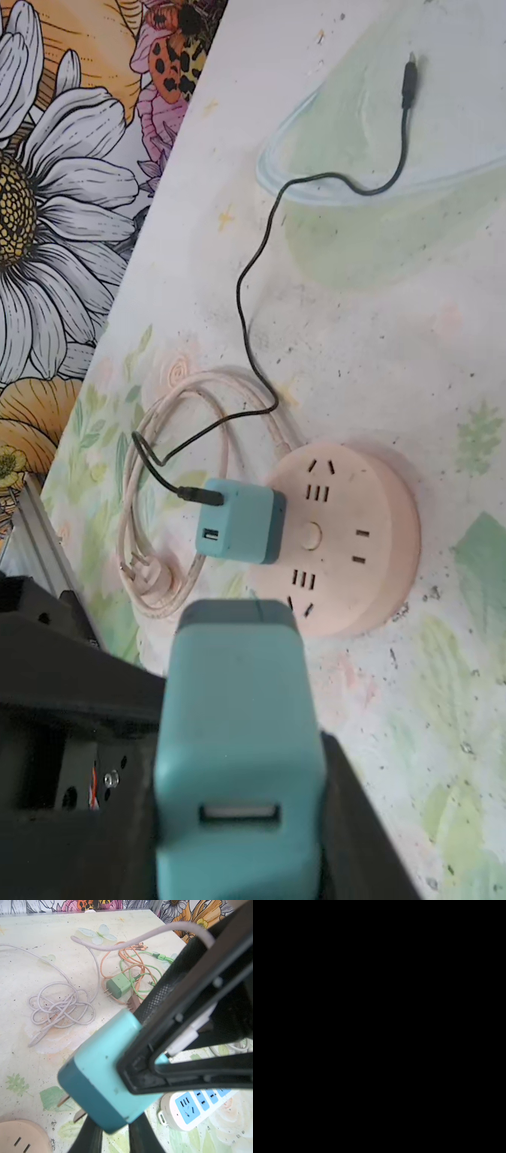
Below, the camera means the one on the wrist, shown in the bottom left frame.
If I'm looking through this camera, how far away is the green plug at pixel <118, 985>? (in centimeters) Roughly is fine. 31 cm.
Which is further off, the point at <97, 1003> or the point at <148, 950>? The point at <148, 950>.
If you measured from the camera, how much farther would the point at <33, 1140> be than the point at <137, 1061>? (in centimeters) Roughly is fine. 10 cm.
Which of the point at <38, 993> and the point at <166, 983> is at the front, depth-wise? The point at <166, 983>.
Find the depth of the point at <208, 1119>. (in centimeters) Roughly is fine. 27 cm.
